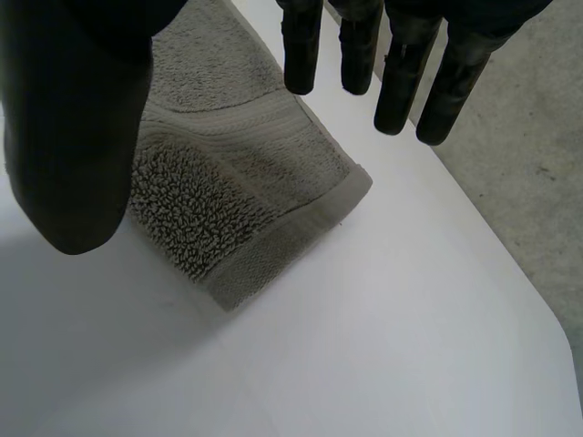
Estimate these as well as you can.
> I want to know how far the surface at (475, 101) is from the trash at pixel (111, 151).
I don't see the trash anywhere in the frame.
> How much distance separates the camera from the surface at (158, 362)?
Depth: 0.136m.
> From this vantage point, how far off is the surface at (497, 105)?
Maybe 0.532m.
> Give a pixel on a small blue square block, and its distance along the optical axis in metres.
The camera can't see the small blue square block from here.
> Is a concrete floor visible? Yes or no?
Yes
